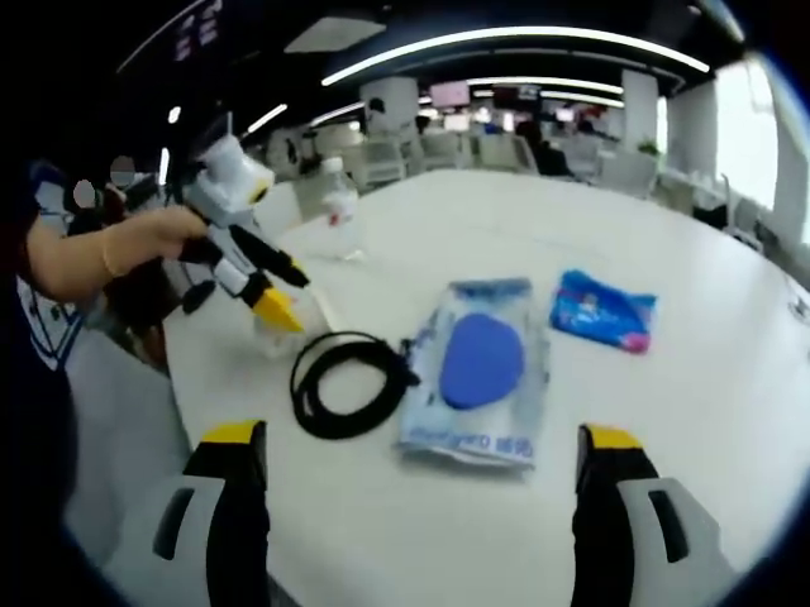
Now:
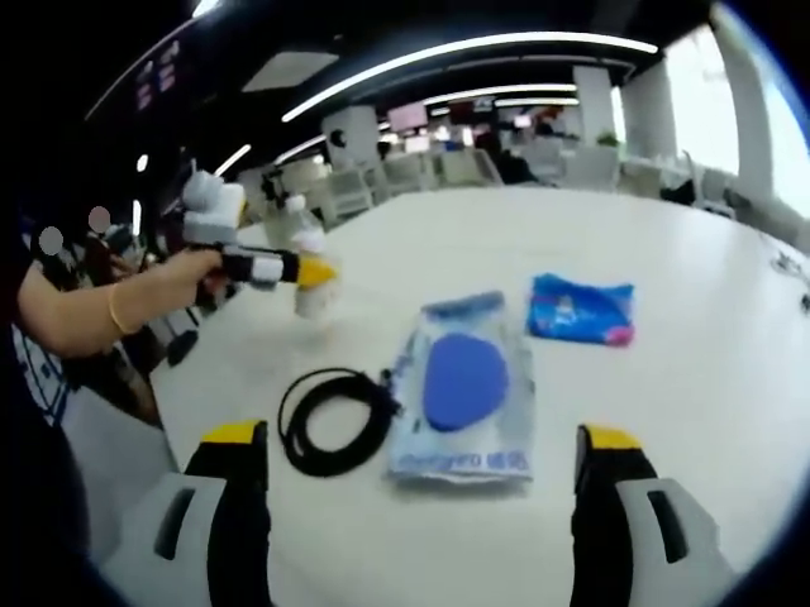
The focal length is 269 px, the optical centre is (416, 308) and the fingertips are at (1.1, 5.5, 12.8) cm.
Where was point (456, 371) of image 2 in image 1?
[476, 350]
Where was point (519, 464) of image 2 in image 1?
[525, 452]
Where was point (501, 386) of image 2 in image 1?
[517, 372]
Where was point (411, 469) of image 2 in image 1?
[421, 442]
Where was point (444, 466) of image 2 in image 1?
[453, 444]
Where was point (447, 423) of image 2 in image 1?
[461, 401]
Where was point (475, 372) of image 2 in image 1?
[494, 354]
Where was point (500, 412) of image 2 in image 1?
[513, 398]
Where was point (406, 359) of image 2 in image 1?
[428, 332]
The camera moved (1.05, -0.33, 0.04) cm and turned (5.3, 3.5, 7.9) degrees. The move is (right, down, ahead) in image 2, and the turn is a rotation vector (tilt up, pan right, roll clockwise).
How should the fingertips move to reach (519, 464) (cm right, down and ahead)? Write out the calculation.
Same point in image 1: (525, 452)
Lens distortion: too large to triangulate
Depth ~ 15.0 cm
Right of the camera ~ 7.0 cm
Down from the camera ~ 10.6 cm
From the fingertips = (right, down, depth) - fingertips = (7.0, 10.6, 15.0) - (1.1, 5.5, 12.8) = (5.9, 5.1, 2.2) cm
Between the fingers? no
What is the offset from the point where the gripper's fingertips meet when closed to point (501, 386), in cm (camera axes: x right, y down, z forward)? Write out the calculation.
Same point in image 1: (517, 372)
Lens distortion: too large to triangulate
Depth ~ 21.4 cm
Right of the camera ~ 7.2 cm
Down from the camera ~ 6.7 cm
From the fingertips = (right, down, depth) - fingertips = (7.2, 6.7, 21.4) - (1.1, 5.5, 12.8) = (6.1, 1.2, 8.6) cm
Between the fingers? no
